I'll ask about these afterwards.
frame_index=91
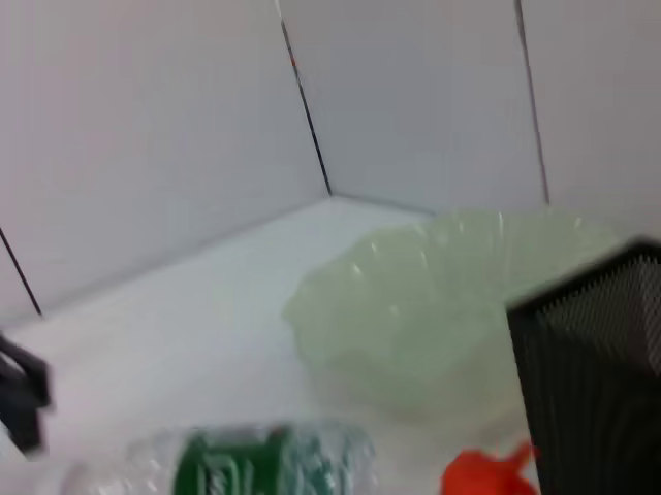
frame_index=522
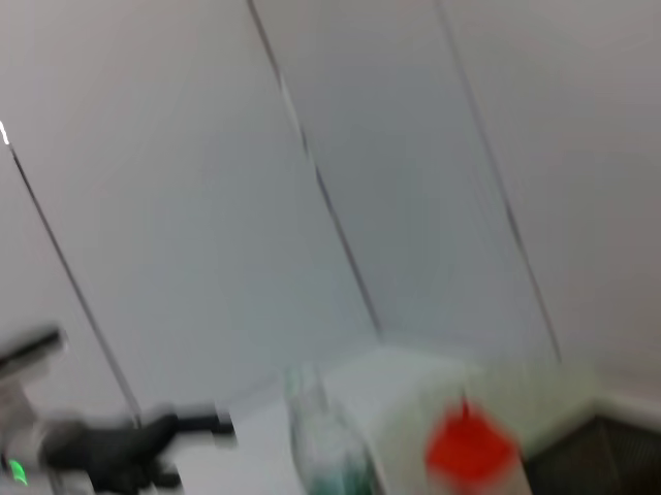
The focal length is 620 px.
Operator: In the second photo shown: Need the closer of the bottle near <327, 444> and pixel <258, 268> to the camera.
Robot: The bottle near <327, 444>
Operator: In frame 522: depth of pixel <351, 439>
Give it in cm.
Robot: 47.8 centimetres
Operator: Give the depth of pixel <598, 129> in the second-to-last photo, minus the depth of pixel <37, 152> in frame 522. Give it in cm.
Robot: -38.2 centimetres
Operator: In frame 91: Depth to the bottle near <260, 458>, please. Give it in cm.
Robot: 27.1 centimetres
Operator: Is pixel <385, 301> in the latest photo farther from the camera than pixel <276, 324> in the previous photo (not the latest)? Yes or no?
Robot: Yes
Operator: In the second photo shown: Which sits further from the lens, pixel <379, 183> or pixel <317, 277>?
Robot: Pixel <317, 277>
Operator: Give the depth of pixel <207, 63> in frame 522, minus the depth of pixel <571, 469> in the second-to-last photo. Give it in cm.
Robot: 71.5 centimetres
